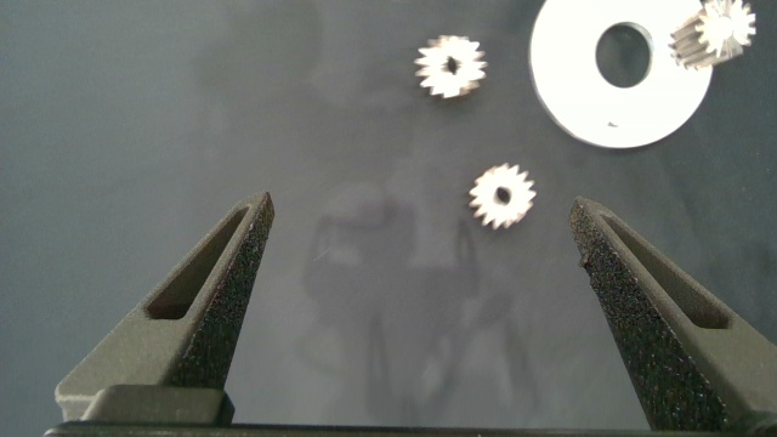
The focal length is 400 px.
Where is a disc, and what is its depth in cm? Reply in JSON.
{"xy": [583, 103], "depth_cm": 28.7}
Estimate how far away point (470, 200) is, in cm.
29.5
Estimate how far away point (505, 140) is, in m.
0.293
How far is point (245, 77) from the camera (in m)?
0.281
